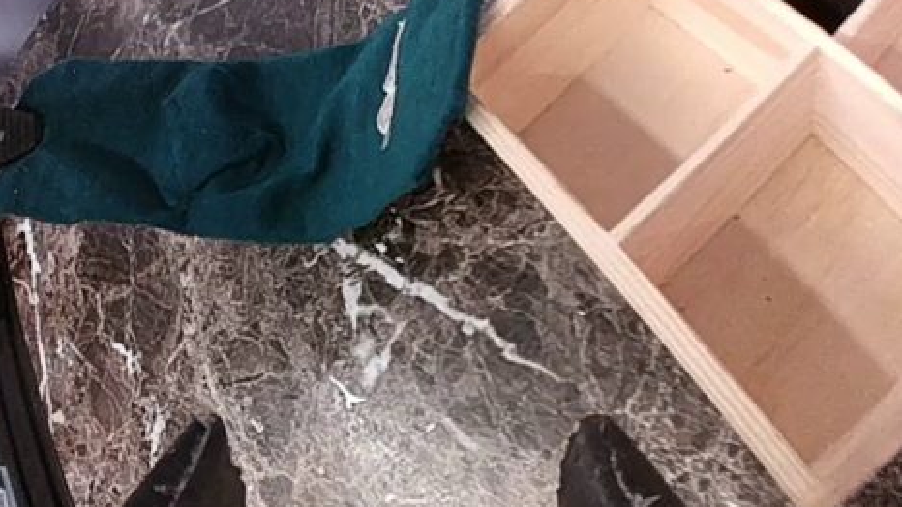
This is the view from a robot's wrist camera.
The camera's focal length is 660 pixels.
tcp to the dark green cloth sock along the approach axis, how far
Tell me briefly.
Estimated 19.1 centimetres.
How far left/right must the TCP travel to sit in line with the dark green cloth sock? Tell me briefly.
Looks like 6.8 centimetres left.
